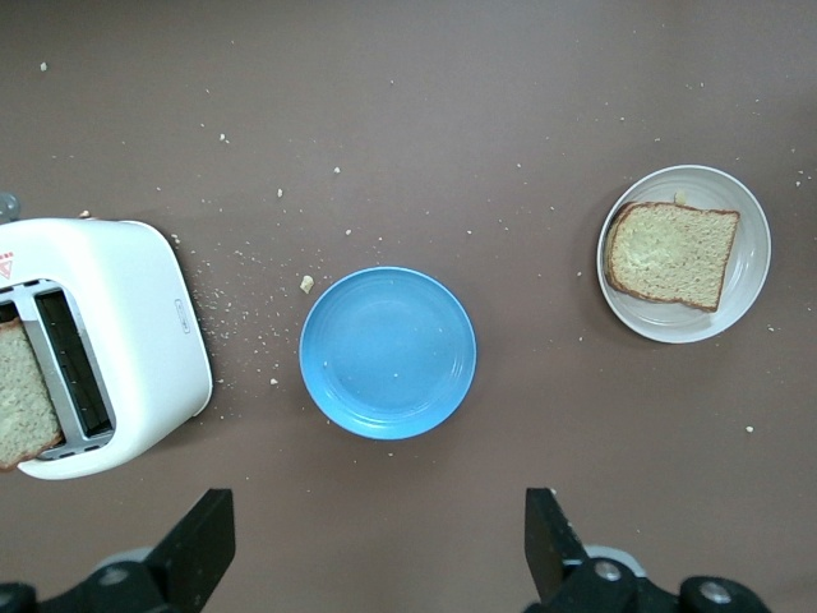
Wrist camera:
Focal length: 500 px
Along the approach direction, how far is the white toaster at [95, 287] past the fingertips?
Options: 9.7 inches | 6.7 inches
9.7 inches
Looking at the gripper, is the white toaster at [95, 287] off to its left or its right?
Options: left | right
left
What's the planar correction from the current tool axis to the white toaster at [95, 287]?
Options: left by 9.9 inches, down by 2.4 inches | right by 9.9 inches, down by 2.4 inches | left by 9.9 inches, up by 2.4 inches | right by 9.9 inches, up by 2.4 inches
left by 9.9 inches, up by 2.4 inches
